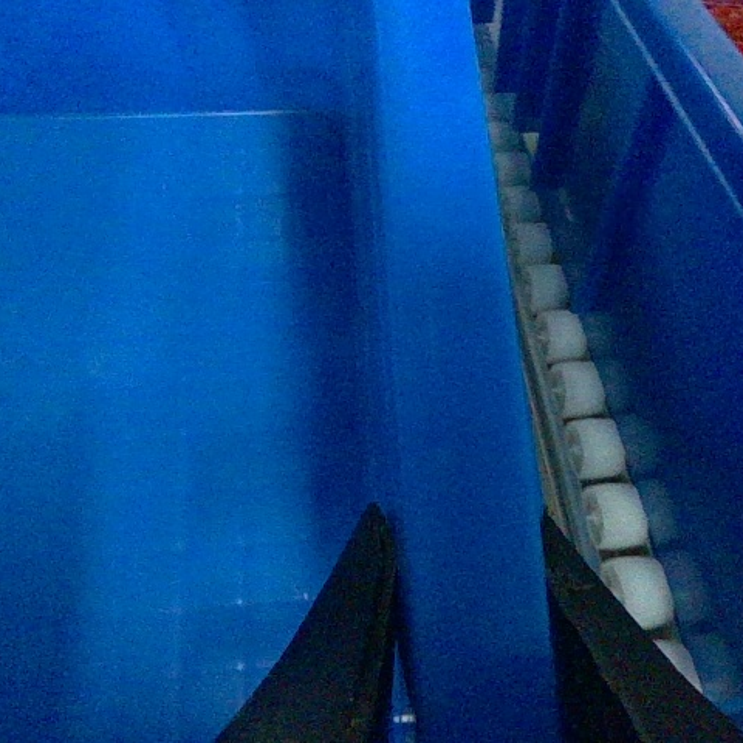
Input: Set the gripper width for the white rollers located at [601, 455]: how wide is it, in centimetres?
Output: roughly 2.8 centimetres
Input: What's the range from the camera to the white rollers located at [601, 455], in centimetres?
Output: roughly 29.9 centimetres
